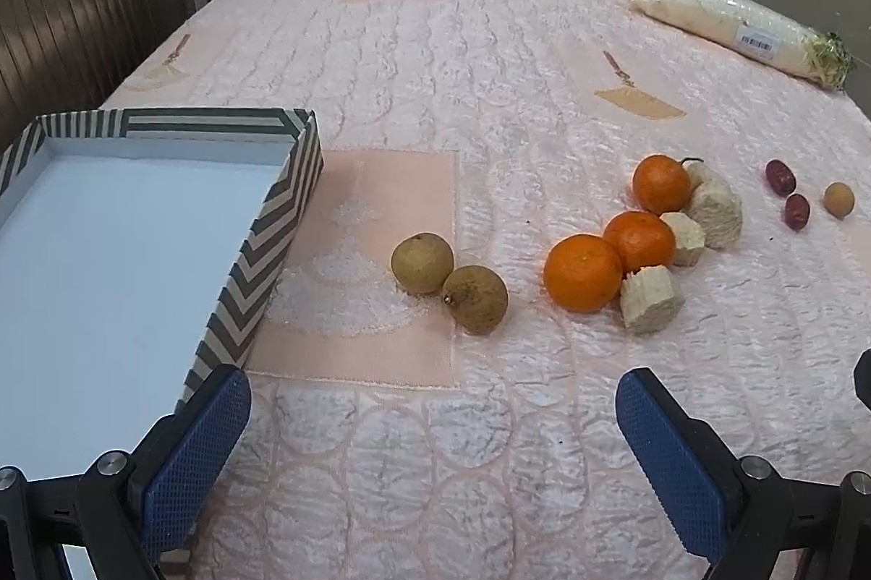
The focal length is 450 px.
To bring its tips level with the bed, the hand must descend 3 centimetres.
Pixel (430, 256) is 2 centimetres above the bed.
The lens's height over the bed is 15 centimetres.
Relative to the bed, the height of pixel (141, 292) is 0 centimetres.
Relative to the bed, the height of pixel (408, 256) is 2 centimetres.
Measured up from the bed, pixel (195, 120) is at 3 centimetres.
